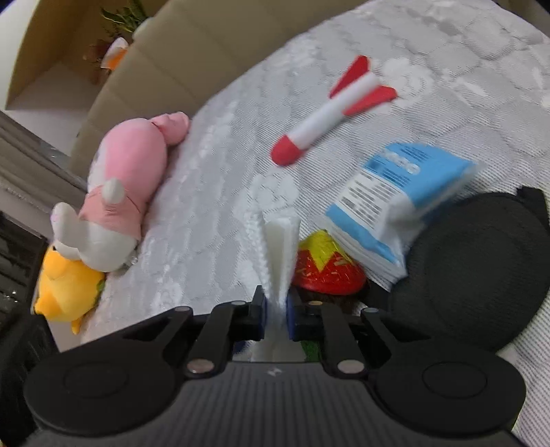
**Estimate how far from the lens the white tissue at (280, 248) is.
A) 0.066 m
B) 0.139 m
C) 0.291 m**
B

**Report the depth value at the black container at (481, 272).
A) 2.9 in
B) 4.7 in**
B

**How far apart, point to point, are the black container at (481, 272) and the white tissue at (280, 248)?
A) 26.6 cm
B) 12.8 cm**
B

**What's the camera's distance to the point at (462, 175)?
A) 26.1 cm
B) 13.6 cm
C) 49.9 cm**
B

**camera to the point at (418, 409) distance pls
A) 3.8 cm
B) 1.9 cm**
A

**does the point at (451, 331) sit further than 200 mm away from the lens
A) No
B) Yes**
A

